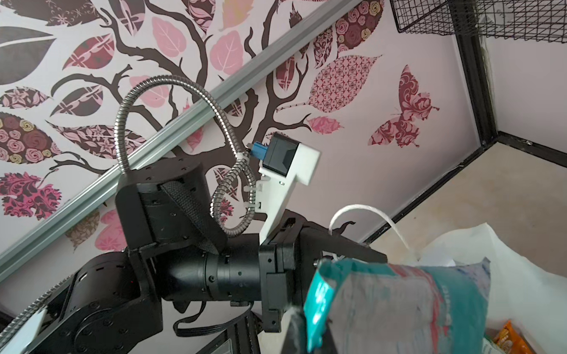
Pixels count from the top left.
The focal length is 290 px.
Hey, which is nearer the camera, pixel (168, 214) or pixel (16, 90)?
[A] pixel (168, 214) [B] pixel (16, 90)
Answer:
A
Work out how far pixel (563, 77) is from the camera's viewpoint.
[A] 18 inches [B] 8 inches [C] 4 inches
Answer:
A
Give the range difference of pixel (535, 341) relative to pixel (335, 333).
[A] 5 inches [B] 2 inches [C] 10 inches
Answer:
C
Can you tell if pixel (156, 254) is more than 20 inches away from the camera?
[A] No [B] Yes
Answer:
A
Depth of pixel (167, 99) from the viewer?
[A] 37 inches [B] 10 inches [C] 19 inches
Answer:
C
